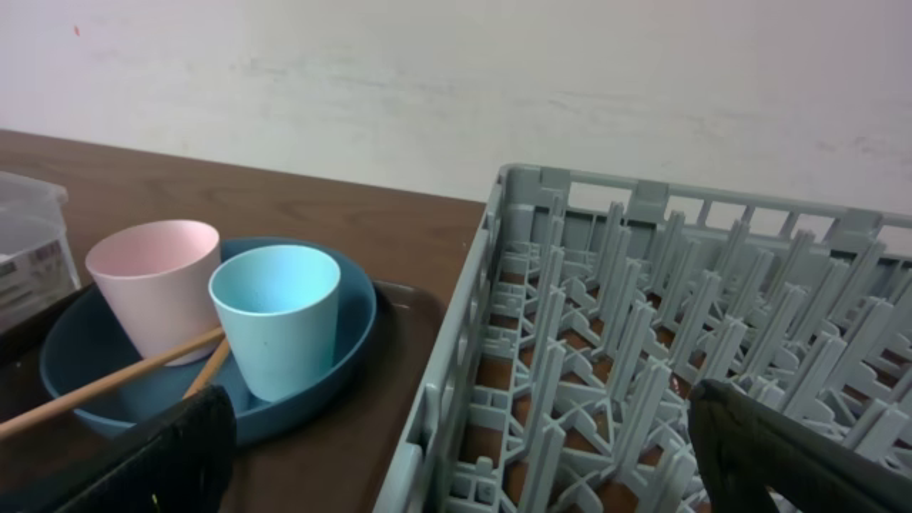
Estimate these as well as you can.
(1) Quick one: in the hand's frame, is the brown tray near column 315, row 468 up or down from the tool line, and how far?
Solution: 154 millimeters down.
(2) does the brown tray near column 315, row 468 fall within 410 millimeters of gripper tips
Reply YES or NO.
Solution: YES.
